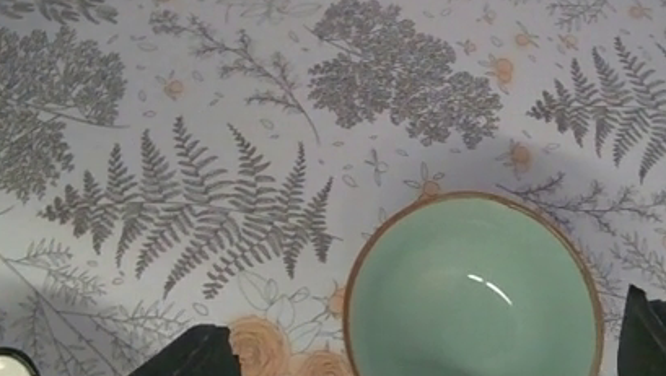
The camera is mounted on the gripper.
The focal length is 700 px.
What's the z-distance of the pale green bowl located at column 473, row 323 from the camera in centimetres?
36.2 cm
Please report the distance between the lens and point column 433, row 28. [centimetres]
44.2 cm
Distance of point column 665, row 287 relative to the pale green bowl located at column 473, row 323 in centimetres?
13.2 cm
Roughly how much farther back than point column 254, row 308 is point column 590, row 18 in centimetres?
5.9 cm
